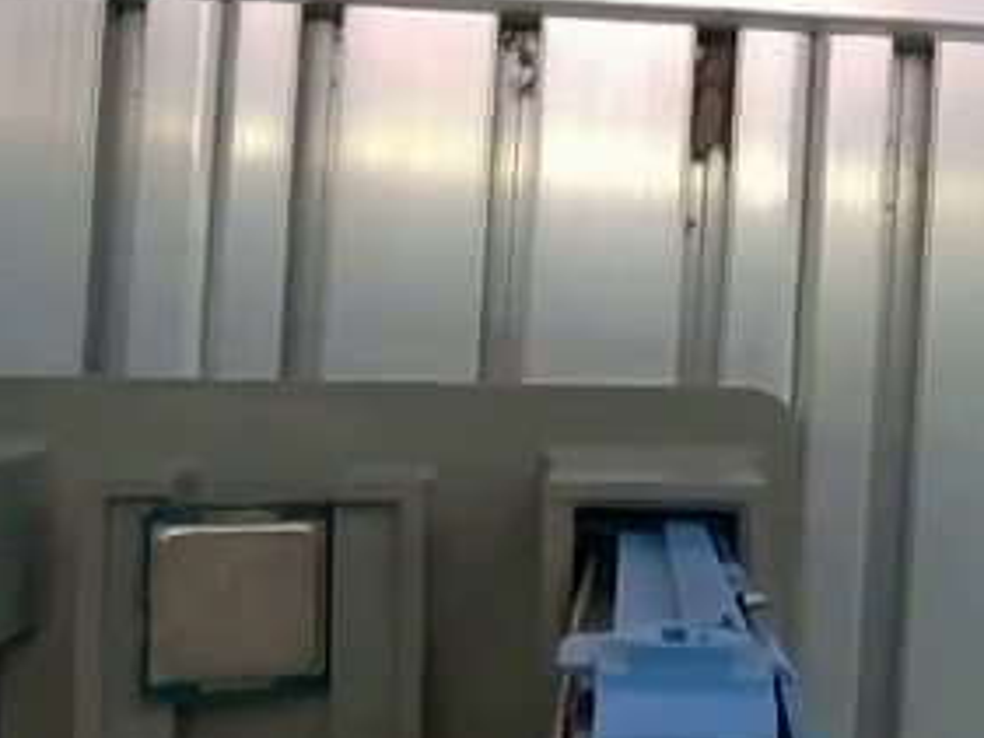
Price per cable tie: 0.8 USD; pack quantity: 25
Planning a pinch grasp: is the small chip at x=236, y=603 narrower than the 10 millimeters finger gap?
no
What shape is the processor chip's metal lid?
Roughly square with rounded corners
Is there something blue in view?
Yes
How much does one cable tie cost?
One cable tie costs 0.8 USD.
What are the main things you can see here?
Computer chip, grey tray, blue device, ridged metal surface
